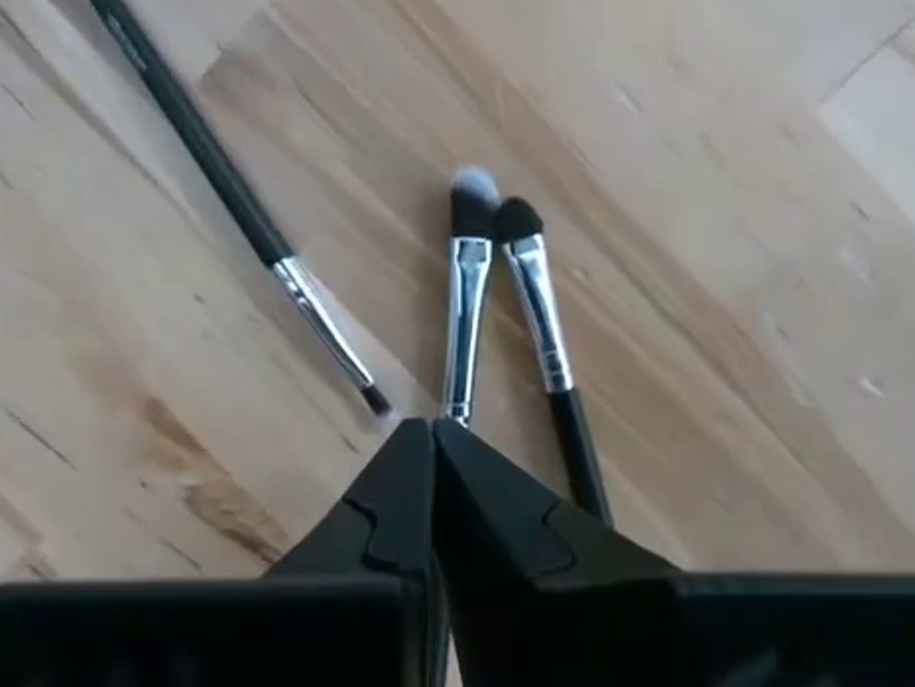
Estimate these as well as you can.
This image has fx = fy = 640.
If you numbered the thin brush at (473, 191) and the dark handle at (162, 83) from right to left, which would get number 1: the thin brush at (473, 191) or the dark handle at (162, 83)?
The thin brush.
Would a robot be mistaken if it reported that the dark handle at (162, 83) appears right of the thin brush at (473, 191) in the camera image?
Yes.
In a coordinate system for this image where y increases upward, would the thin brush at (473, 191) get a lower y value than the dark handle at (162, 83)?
Yes.
